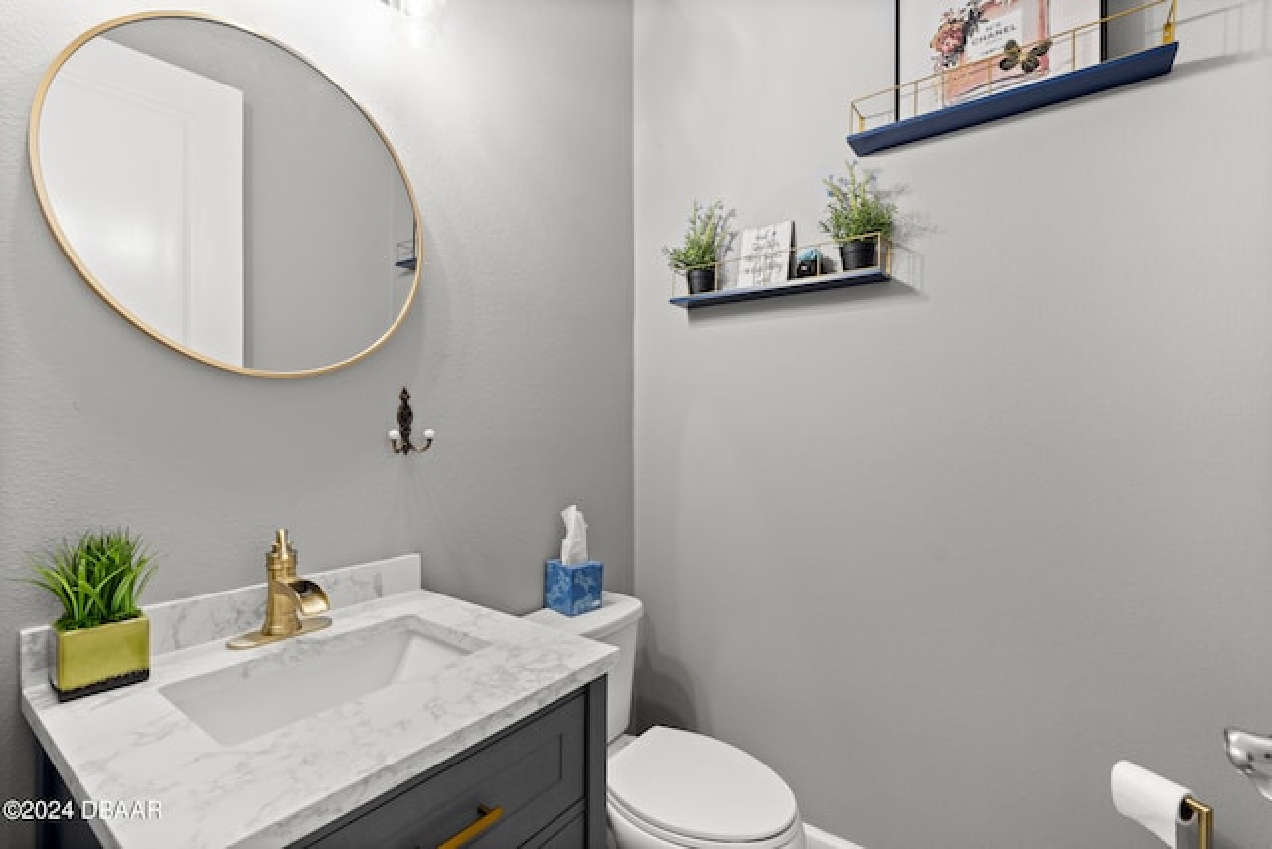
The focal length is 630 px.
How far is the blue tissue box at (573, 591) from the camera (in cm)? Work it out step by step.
Edge pixels: (543, 587), (604, 587)
Physical span ≈ 16.0 cm
Span in the image = 604 − 543 = 61 px
Distance = focal length × physical span ÷ span in the image = 630 × 16.0 ÷ 61 = 165.2 cm
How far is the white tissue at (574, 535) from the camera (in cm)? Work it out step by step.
Edge pixels: (572, 505), (574, 565)
Physical span ≈ 16.3 cm
Span in the image = √((574 − 572)² + (565 − 505)²) = 60 px
Distance = focal length × physical span ÷ span in the image = 630 × 16.3 ÷ 60 = 171.2 cm
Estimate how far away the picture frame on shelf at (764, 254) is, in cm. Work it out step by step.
Edge pixels: (765, 225), (764, 286)
Physical span ≈ 16.9 cm
Span in the image = √((765 − 764)² + (286 − 225)²) = 61 px
Distance = focal length × physical span ÷ span in the image = 630 × 16.9 ÷ 61 = 174.5 cm
